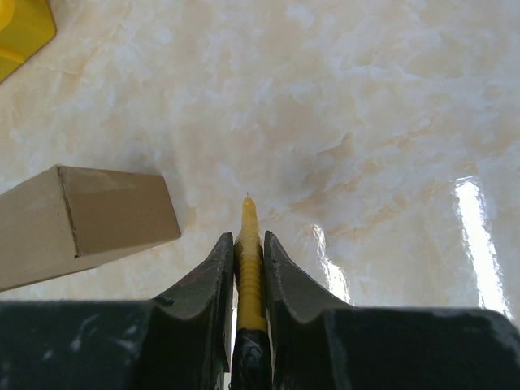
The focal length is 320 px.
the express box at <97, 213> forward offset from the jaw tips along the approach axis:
5.0 cm.
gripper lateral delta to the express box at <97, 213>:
10.6 cm left.
